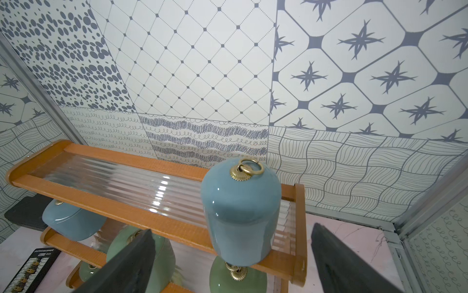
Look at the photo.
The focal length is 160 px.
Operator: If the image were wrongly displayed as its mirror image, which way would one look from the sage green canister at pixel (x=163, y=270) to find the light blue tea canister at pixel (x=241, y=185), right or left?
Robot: left
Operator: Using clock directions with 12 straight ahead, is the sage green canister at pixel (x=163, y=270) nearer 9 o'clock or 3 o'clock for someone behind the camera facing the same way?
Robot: 9 o'clock
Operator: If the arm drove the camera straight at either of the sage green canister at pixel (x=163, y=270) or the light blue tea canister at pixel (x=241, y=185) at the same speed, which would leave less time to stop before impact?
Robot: the light blue tea canister
